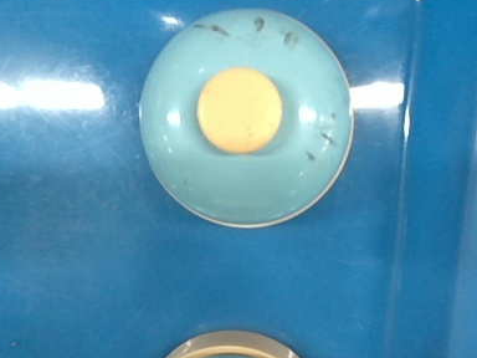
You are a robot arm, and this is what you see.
- 2.7 centimeters of clearance, enough for the domed pale-blue bell located at (247, 117)?
- no
